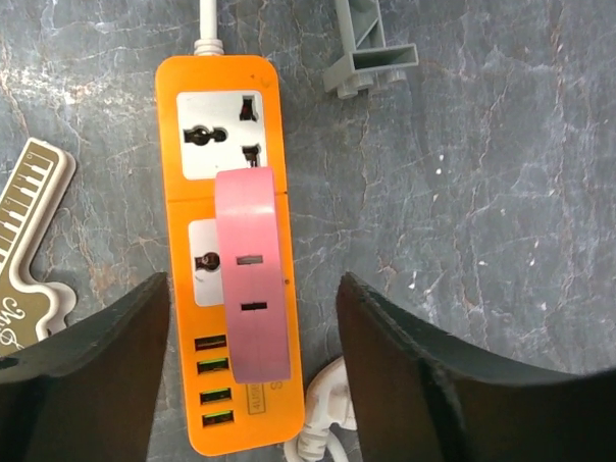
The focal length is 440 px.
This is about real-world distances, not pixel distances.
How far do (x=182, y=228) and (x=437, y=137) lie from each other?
0.469 ft

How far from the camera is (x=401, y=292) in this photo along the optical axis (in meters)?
0.234

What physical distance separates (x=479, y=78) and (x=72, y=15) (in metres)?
0.202

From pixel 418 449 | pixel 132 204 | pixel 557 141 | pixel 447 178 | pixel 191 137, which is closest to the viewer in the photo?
pixel 418 449

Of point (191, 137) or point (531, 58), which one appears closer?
point (191, 137)

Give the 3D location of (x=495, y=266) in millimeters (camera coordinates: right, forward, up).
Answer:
(101, 252, -19)

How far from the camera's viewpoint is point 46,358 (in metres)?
0.073

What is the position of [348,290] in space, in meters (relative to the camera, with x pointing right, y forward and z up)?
(0.011, 0.133, -0.018)

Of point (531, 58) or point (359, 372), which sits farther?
point (531, 58)

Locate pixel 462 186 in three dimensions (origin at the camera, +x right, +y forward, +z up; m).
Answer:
(0.081, 0.243, 0.024)

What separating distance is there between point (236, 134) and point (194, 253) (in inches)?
1.95

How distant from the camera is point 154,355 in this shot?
0.121 meters

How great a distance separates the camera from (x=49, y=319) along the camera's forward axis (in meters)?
0.162

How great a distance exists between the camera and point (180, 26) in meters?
0.192

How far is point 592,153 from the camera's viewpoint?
27.0 cm

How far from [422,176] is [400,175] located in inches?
0.50

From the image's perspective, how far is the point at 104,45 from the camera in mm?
182

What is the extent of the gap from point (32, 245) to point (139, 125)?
0.068 m

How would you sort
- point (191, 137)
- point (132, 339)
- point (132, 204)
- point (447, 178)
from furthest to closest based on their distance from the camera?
point (447, 178), point (132, 204), point (191, 137), point (132, 339)

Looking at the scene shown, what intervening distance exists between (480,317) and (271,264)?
171mm

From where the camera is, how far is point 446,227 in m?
0.241

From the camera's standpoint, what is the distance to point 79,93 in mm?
179
